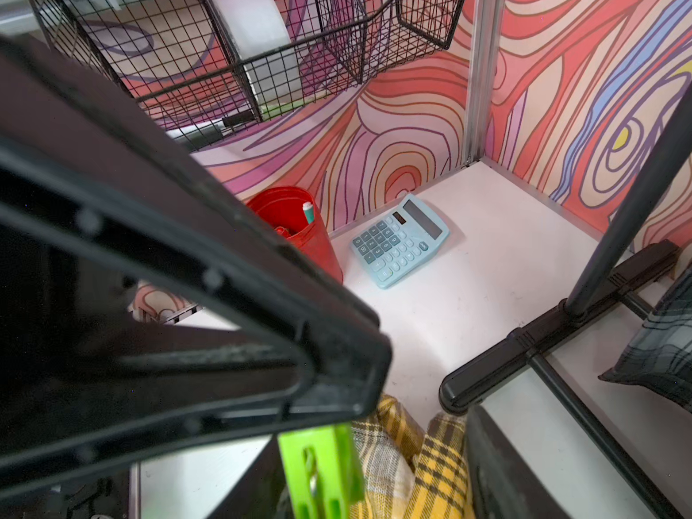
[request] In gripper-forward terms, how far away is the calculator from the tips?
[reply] That'd be 40.4 cm.
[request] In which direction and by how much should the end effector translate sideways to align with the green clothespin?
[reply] 1.8 cm left to line up with the green clothespin.
